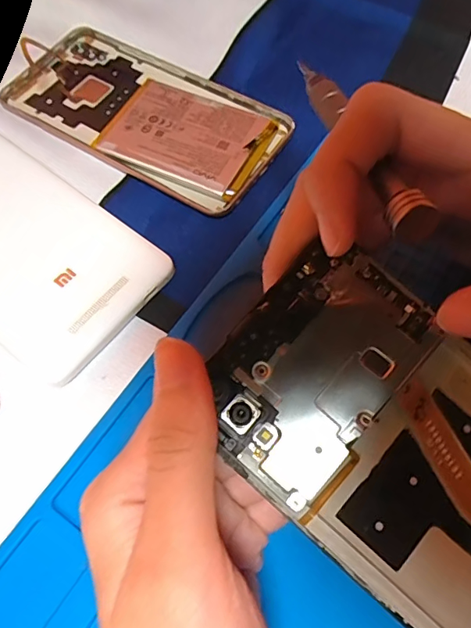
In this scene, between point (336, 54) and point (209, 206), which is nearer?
point (209, 206)

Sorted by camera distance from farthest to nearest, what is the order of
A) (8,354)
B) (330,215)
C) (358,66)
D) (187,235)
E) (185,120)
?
(358,66), (185,120), (187,235), (8,354), (330,215)

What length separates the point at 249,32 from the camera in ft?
0.934

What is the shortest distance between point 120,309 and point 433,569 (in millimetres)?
145

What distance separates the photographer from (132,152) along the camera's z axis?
9.42 inches

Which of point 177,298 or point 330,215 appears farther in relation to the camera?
point 177,298

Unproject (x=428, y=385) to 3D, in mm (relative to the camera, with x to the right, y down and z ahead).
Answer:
(55, 20, 135)

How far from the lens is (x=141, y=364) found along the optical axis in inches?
7.73

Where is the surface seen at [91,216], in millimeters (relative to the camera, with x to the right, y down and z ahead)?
(-68, -46, 223)

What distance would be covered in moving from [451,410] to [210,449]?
70 mm

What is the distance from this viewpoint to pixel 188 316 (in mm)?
204

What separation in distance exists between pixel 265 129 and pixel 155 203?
2.69 inches

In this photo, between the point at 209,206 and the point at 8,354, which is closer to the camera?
the point at 8,354

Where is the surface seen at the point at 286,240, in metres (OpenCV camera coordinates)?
(0.015, -0.022, 0.140)

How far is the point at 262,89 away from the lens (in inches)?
10.63

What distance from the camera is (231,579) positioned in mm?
105

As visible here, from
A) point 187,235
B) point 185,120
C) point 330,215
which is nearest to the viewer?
point 330,215

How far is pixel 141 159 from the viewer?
9.34 inches

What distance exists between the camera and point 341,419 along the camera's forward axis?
12.5 cm

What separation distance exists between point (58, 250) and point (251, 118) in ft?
0.395

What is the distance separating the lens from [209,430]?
0.117 m

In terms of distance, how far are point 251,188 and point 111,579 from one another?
7.04 inches

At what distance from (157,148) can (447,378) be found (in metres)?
0.179
